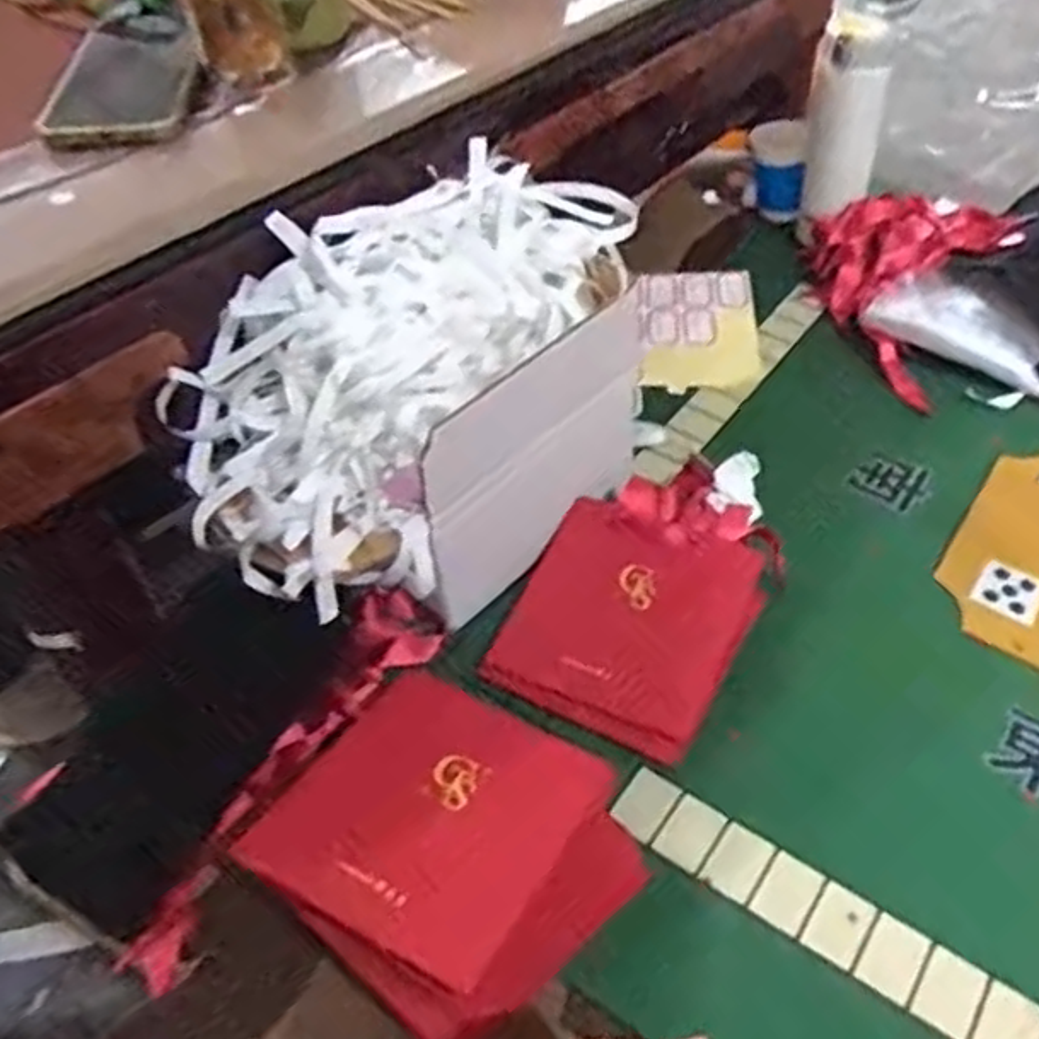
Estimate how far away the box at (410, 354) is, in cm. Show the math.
Opposite edges: (516, 161), (249, 587)
True size: about 32.2 cm
Size in the image = sqrt((516 - 249)^2 + (587 - 161)^2) = 503 px
Focal length: about 970 px
Distance from the camera = focal length * true size / size in the image = 970 * 32.2 / 503 = 62.1 cm
